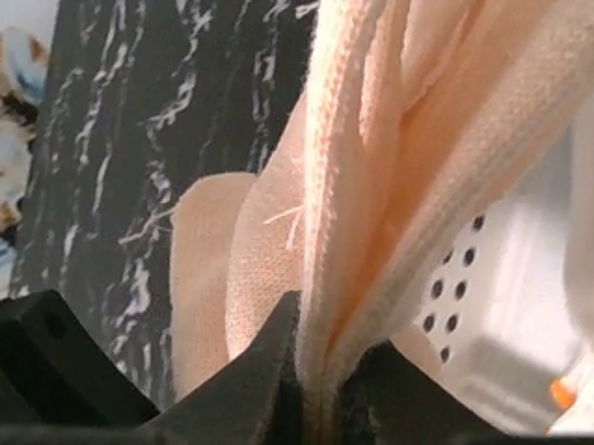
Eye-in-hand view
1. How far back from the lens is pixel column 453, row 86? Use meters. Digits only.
0.107
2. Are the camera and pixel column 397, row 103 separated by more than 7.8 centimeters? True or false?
True
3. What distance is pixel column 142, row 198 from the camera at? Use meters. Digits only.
0.553
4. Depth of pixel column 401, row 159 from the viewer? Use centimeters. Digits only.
10.8
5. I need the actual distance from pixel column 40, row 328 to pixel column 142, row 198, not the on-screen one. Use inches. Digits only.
15.2
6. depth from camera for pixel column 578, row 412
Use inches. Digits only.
9.9
